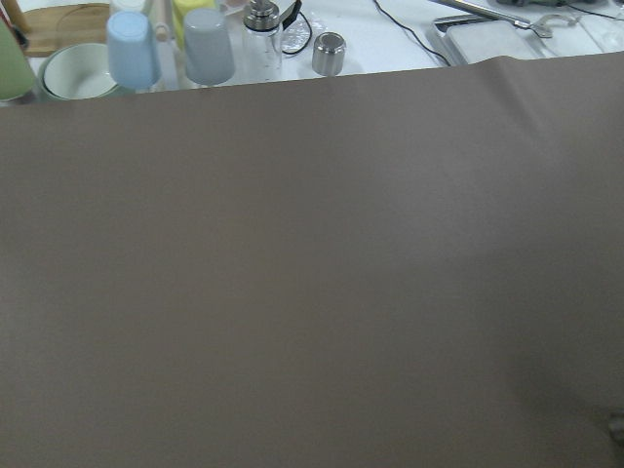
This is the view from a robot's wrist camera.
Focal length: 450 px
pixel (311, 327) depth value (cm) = 46.4
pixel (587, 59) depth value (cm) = 73.6
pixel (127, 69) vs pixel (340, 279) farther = pixel (127, 69)
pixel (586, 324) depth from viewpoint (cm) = 49.2
